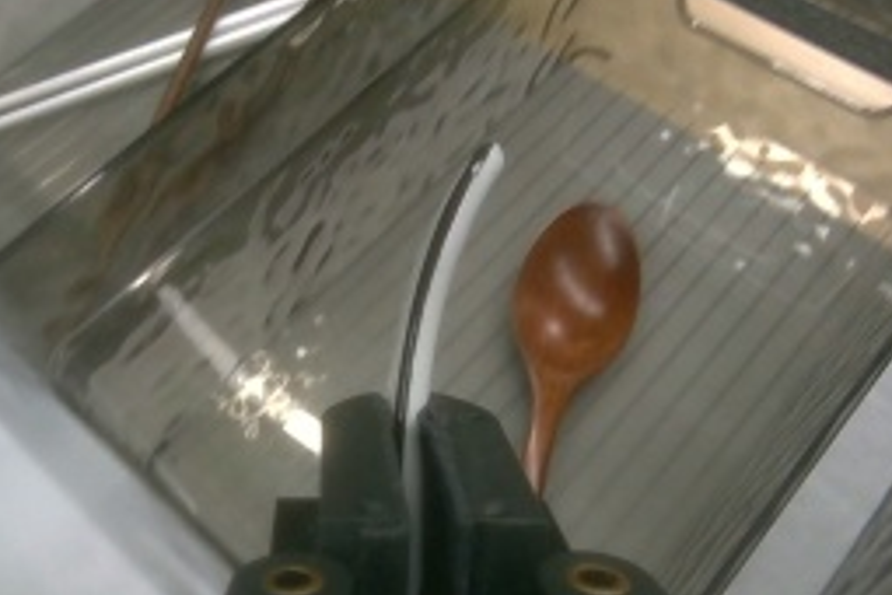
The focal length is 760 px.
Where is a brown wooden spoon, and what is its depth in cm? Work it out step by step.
Location: (575, 316)
Edges: (519, 348), (620, 348)
Size in the image = 620 − 519 = 101 px
Real size ≈ 3.3 cm
Distance from the camera = focal length × real size / size in the image = 760 × 3.3 / 101 = 24.8 cm
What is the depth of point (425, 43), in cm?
29.3
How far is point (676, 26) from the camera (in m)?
0.288
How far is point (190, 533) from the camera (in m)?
0.250
